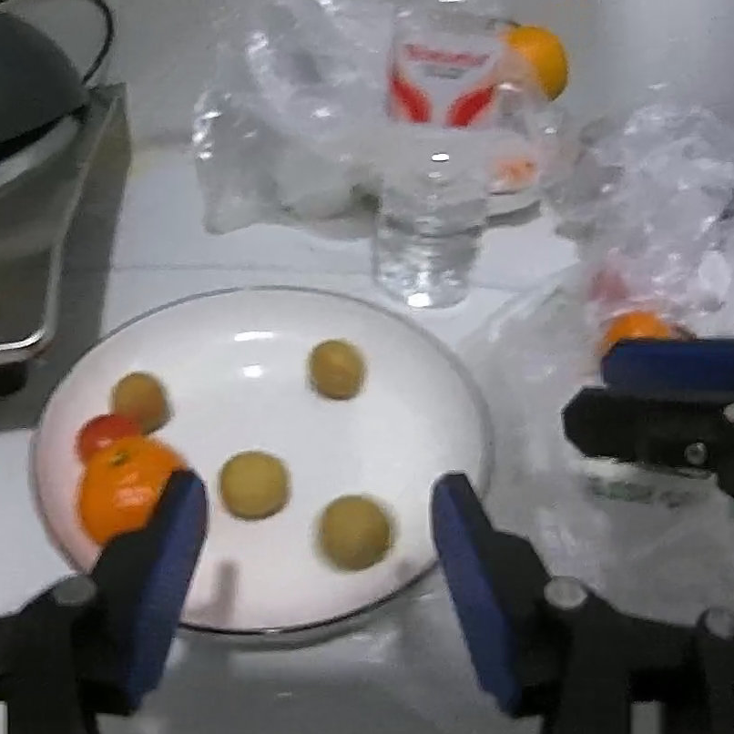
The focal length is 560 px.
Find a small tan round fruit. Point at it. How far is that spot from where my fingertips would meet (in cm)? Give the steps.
Where the fingertips would meet: pixel (312, 492), depth ~ 13.1 cm
Small tan round fruit: pixel (254, 480), depth ~ 19.3 cm
Forward = object depth - fingertip depth = 19.3 - 13.1 = 6.2 cm
Right of the fingertips ~ -2.0 cm
Down from the fingertips ~ 1.2 cm
Total distance = sqrt(forward**2 + right**2 + down**2) = sqrt(6.2**2 + (-2.0)**2 + 1.2**2) = 6.6 cm
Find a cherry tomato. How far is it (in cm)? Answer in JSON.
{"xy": [97, 431], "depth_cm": 20.4}
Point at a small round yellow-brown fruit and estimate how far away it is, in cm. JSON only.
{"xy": [355, 533], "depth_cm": 17.6}
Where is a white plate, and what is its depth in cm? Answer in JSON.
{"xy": [229, 356], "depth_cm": 26.9}
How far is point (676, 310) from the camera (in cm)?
26.4
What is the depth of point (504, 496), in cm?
21.6
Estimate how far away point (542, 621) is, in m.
0.07
